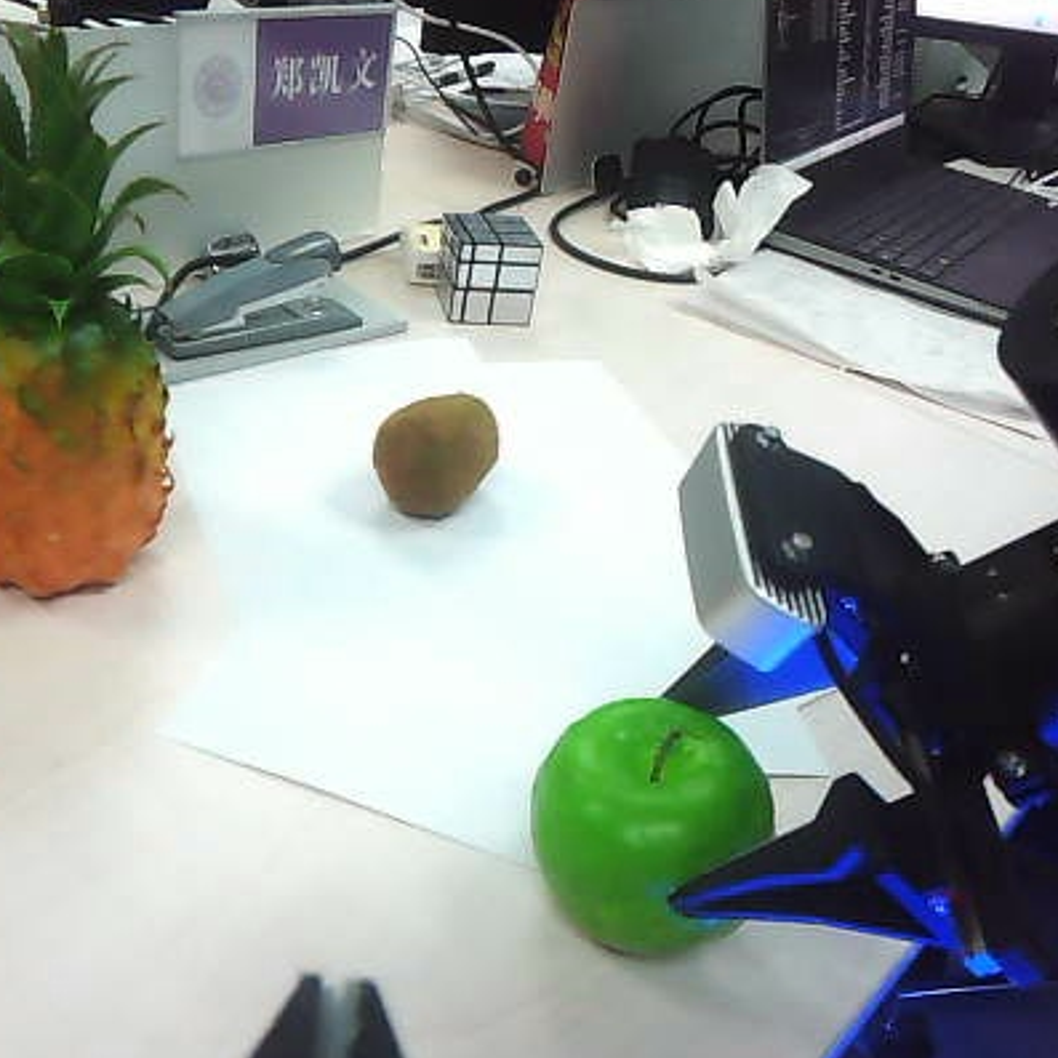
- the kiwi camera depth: 59cm
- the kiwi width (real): 7cm
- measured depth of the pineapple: 47cm
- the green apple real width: 8cm
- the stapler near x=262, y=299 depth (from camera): 74cm
